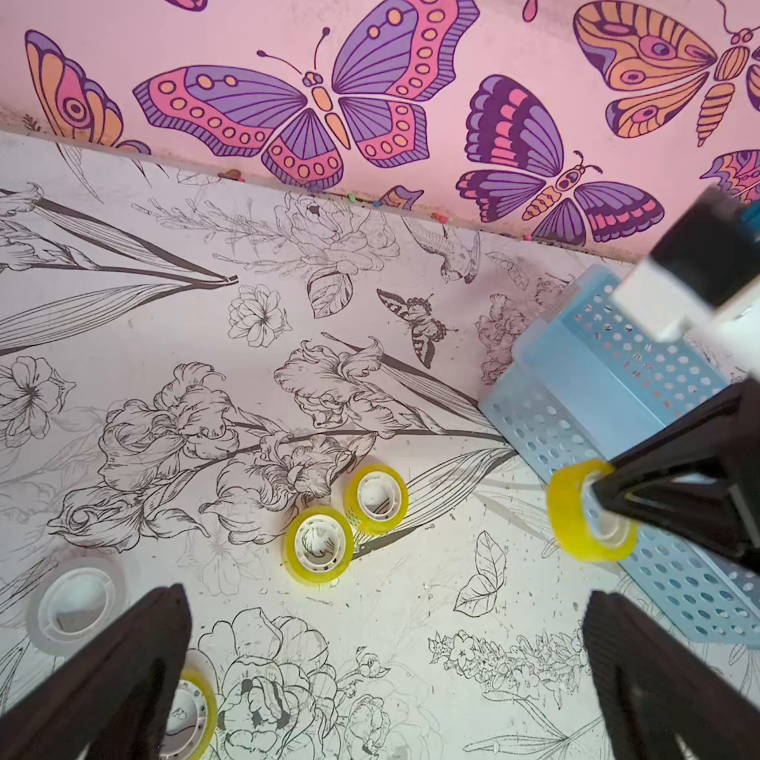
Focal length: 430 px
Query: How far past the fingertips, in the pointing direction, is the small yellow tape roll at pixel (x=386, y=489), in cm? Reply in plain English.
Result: The approach-axis offset between the TCP and the small yellow tape roll at pixel (x=386, y=489) is 20.4 centimeters.
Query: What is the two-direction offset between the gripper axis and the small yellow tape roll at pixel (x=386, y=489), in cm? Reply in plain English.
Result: The in-plane displacement from the gripper axis to the small yellow tape roll at pixel (x=386, y=489) amounts to 0.3 centimeters to the left and 14.5 centimeters down.
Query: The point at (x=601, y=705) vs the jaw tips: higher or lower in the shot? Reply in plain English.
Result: The point at (x=601, y=705) is lower in the shot.
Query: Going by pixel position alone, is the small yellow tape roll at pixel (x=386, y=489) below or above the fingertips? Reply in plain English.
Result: The small yellow tape roll at pixel (x=386, y=489) appears above the fingertips in the picture.
